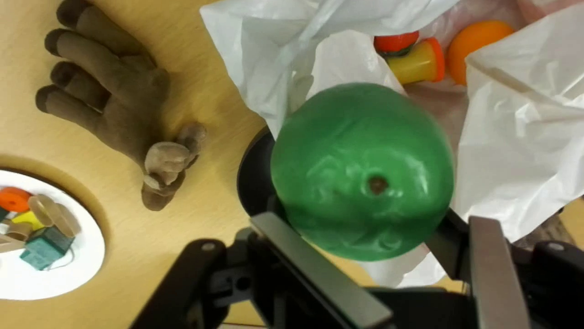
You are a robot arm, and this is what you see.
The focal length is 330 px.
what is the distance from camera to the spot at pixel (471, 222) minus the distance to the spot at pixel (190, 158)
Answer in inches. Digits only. -10.8
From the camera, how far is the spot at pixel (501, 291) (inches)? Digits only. 3.3
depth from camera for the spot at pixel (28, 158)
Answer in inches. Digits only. 16.2
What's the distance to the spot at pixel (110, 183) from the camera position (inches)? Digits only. 17.4
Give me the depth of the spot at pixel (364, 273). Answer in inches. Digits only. 23.0
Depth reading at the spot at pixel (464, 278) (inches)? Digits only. 5.0
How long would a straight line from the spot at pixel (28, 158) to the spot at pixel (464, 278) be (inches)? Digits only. 19.1
